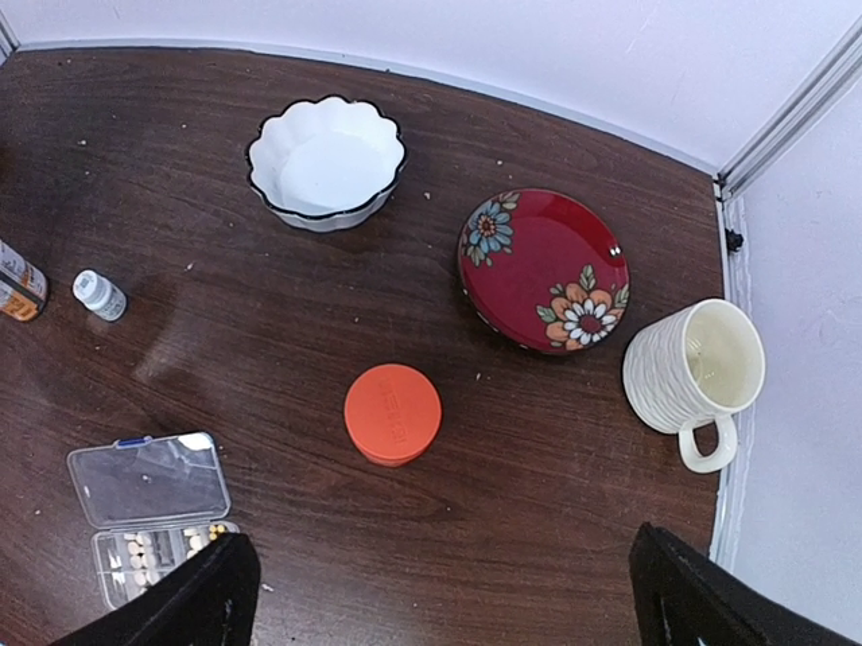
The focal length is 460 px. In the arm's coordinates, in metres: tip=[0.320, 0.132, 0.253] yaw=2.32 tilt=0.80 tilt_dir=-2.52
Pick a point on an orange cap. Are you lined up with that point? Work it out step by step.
Orange cap: at (393, 411)
Going straight down, the gripper lands at: (403, 516)
Gap right in the image ≈ -0.009 m
Gap up in the image ≈ 0.061 m
Image right, in the arm's axes = (cos(yaw), sin(yaw)) = (cos(2.32), sin(2.32)) = (-0.681, 0.732)
Image up, in the arm's axes = (-sin(yaw), cos(yaw)) = (-0.732, -0.681)
Move = gap right × image right + gap up × image up = -0.009 × (-0.681, 0.732) + 0.061 × (-0.732, -0.681) = (-0.039, -0.048) m
Goal = tip + move = (0.320, 0.132) + (-0.039, -0.048) = (0.281, 0.084) m
Length of the move = √((-0.039)² + (-0.048)²) = 0.062 m
Lined up (within 0.02 m)? 0.062 ≥ 0.02, so no
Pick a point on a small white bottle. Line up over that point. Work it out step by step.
Small white bottle: at (94, 290)
Going straight down, the gripper lands at: (403, 516)
Gap right in the image ≈ -0.253 m
Gap up in the image ≈ 0.152 m
Image right, in the arm's axes = (cos(yaw), sin(yaw)) = (cos(2.32), sin(2.32)) = (-0.681, 0.732)
Image up, in the arm's axes = (-sin(yaw), cos(yaw)) = (-0.732, -0.681)
Move = gap right × image right + gap up × image up = -0.253 × (-0.681, 0.732) + 0.152 × (-0.732, -0.681) = (0.061, -0.289) m
Goal = tip + move = (0.320, 0.132) + (0.061, -0.289) = (0.381, -0.157) m
Length of the move = √(0.061² + (-0.289)²) = 0.295 m
Lined up before moving (within 0.02 m)? 0.295 ≥ 0.02, so no
